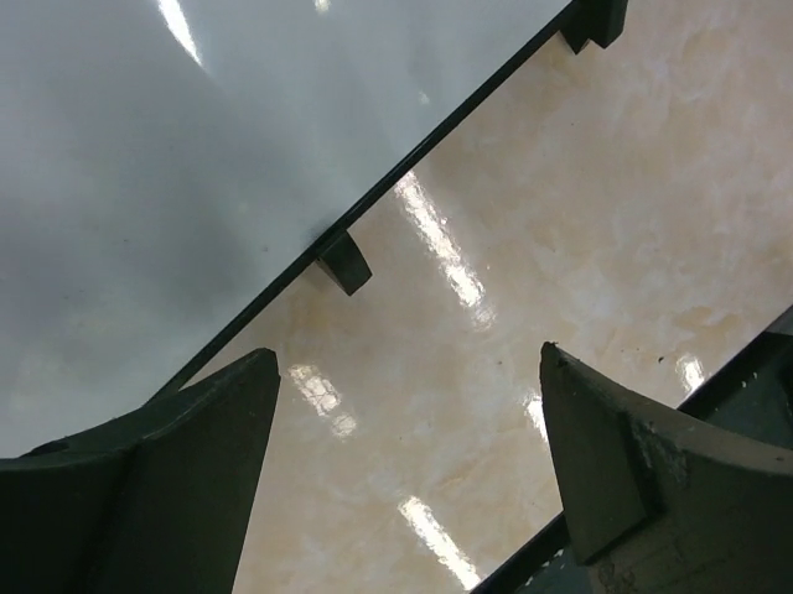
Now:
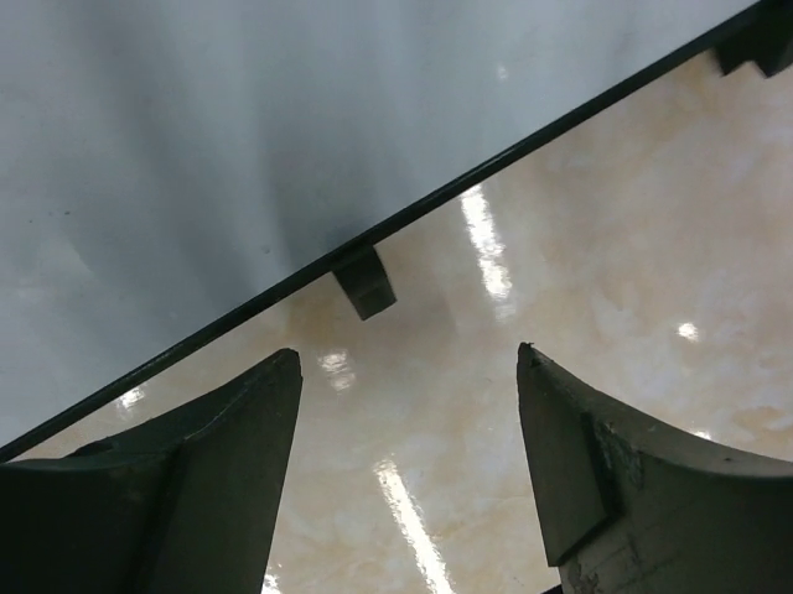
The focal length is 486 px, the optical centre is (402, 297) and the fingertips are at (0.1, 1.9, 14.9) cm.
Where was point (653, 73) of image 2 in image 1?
[519, 60]
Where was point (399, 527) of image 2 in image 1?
[423, 477]
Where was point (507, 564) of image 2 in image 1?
[523, 492]
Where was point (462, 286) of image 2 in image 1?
[423, 255]
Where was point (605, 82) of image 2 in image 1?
[483, 75]
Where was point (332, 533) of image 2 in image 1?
[367, 494]
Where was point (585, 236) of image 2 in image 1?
[508, 198]
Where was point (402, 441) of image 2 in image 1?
[406, 399]
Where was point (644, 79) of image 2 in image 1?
[515, 65]
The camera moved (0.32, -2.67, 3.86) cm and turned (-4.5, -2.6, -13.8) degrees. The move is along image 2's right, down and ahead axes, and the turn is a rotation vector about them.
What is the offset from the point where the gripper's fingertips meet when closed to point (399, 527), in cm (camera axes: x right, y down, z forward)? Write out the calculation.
In image 1: (423, 477)
Lens distortion: small
Corrected for the turn = (423, 477) rotated by (4.5, 2.6, 13.8) degrees = (406, 438)
Parallax in y = 438 - 527 = -89 px
Pixels from centre = 438 - 297 = 141 px
Depth = (focal length * move down - pixels from centre * move ahead) / parallax = (486 * (-2.67) - 141 * 3.86) / (-89) = (-1297.62 - 544.26) / (-89) = -1841.88 / (-89) = 20.7 cm
Right of the camera = (x - centre x) * depth / focal length = (399 - 402) * 20.7 / 486 = -0.1 cm
Down from the camera = (y - centre y) * depth / focal length = (527 - 297) * 20.7 / 486 = 9.8 cm
Offset = (right, down, depth) - fingertips = (-0.1, 9.8, 20.7) - (0.1, 1.9, 14.9) = (-0.2, 7.9, 5.8) cm
Would closing now pinch that exact spot? no
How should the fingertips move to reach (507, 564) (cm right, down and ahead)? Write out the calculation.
In image 1: (523, 492)
Lens distortion: small
Corrected for the turn = (523, 492) rotated by (4.5, 2.6, 13.8) degrees = (498, 476)
Parallax in y = 476 - 564 = -88 px
Pixels from centre = 476 - 297 = 179 px
Depth = (focal length * move down - pixels from centre * move ahead) / parallax = (486 * (-2.67) - 179 * 3.86) / (-88) = (-1297.62 - 690.94) / (-88) = -1988.56 / (-88) = 22.6 cm
Right of the camera ≈ 4.9 cm
Down from the camera ≈ 12.6 cm
Offset = (right, down, depth) - fingertips = (4.9, 12.6, 22.6) - (0.1, 1.9, 14.9) = (4.8, 10.7, 7.7) cm
Would closing now pinch that exact spot? no
